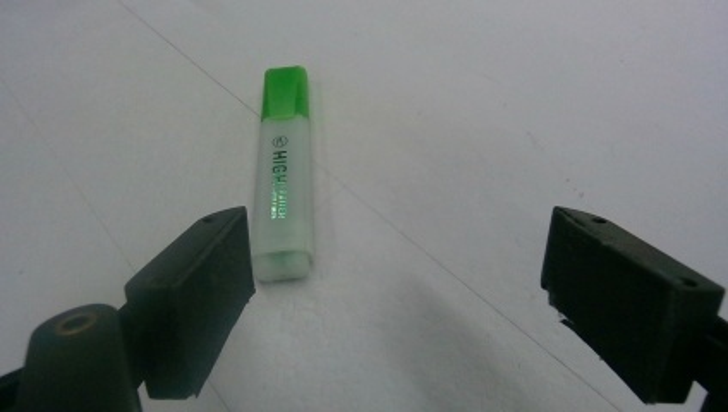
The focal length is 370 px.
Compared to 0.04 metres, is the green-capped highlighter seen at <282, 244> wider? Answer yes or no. No.
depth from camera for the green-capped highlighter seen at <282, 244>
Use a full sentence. The camera sees the green-capped highlighter seen at <282, 244> at a depth of 0.147 metres.
